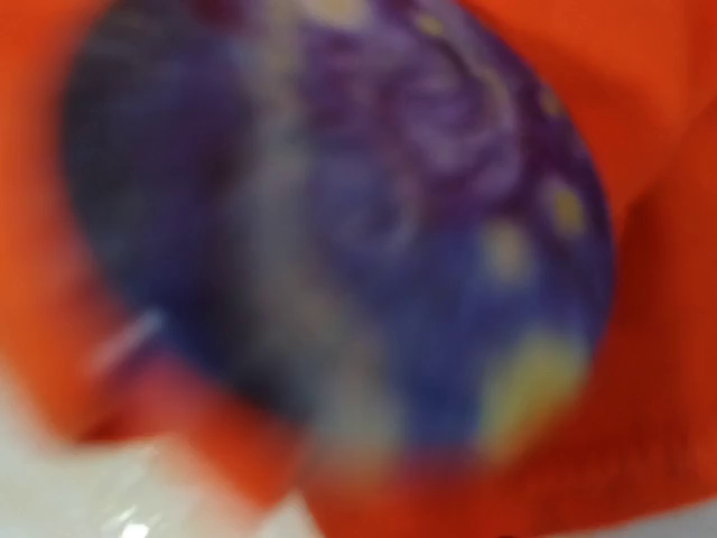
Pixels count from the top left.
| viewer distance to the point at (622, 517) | 3.7 inches |
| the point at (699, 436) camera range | 3.4 inches |
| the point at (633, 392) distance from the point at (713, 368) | 0.6 inches |
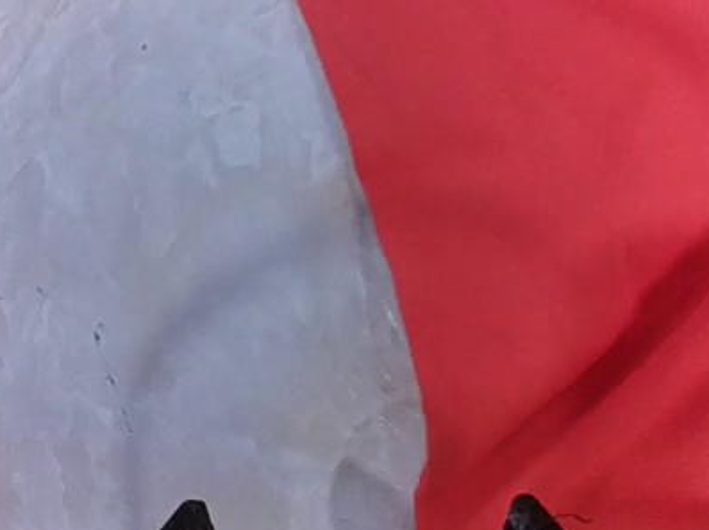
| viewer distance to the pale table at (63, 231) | 7.0 inches |
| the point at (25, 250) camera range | 7.2 inches |
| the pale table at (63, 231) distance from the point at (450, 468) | 5.1 inches |
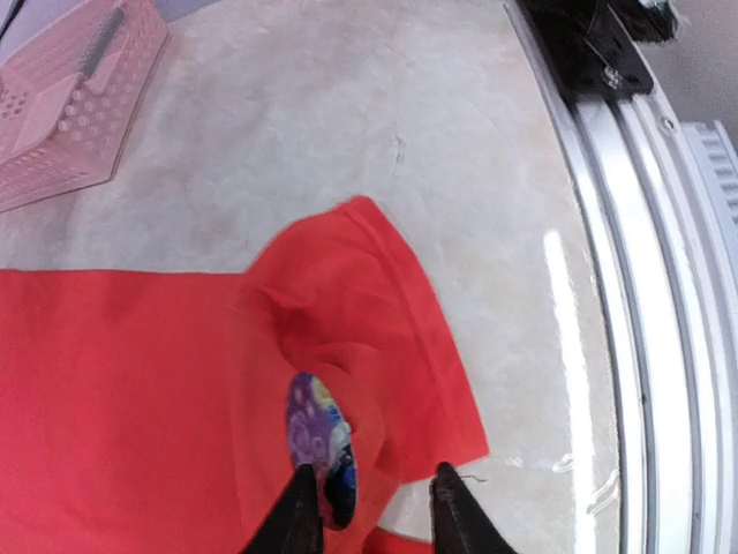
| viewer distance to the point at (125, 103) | 11.7 inches |
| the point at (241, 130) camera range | 10.7 inches |
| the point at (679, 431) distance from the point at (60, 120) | 17.3 inches |
